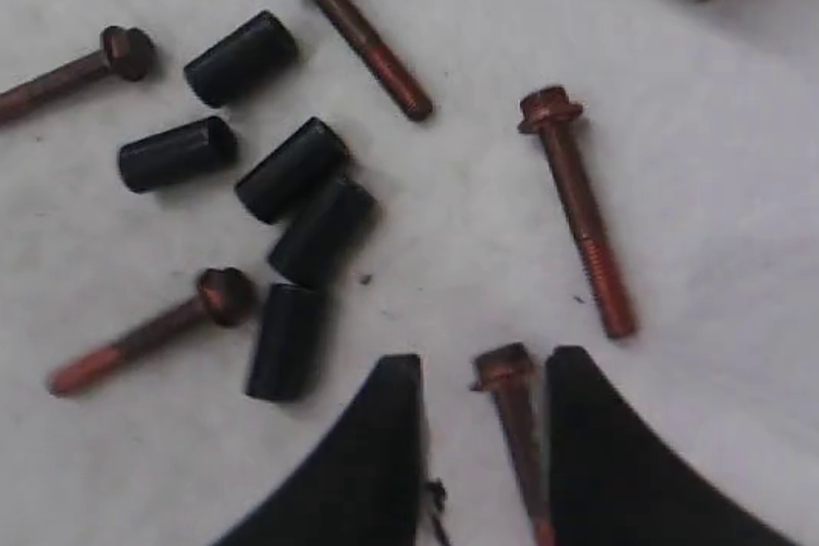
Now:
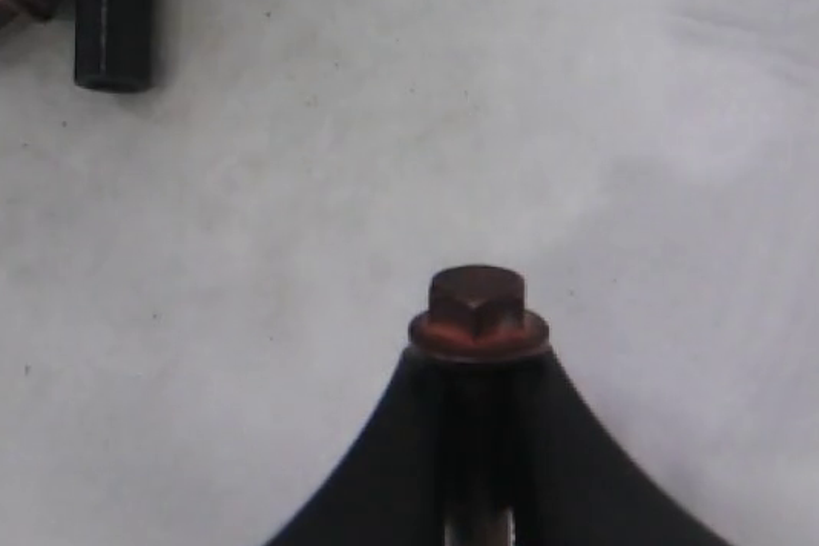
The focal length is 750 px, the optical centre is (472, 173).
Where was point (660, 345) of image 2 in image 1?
out of view
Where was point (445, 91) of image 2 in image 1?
hidden
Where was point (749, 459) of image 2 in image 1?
out of view
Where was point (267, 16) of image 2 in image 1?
[413, 346]
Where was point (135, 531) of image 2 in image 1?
out of view
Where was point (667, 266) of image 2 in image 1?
out of view
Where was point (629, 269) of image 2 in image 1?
out of view
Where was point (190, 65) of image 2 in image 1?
[343, 380]
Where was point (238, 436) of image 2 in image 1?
out of view
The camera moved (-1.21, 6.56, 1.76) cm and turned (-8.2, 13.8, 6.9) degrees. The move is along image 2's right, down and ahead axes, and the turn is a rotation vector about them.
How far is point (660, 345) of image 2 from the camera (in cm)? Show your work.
Match in image 1: out of view, so can't triangulate
Depth ≈ 19.3 cm
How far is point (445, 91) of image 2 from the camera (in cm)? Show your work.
Match in image 1: hidden, so can't triangulate
Depth ≈ 19.6 cm
